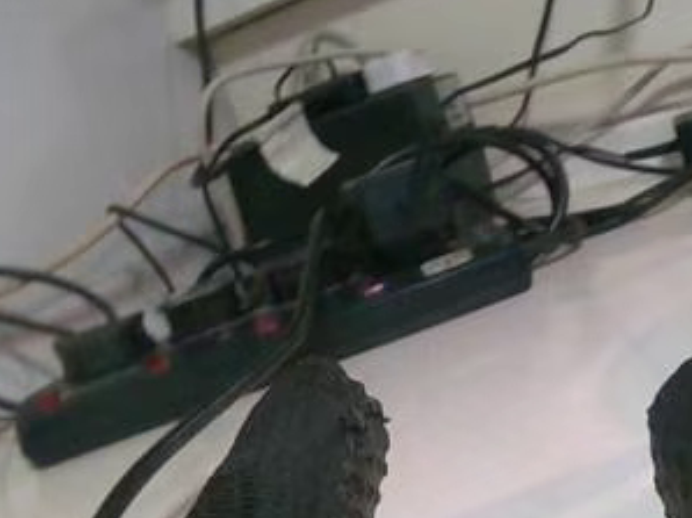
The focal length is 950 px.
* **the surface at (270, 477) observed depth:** 3 inches.
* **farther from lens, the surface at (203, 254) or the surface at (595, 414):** The surface at (203, 254).
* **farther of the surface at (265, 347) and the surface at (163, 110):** The surface at (163, 110).
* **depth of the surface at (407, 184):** 18 inches.
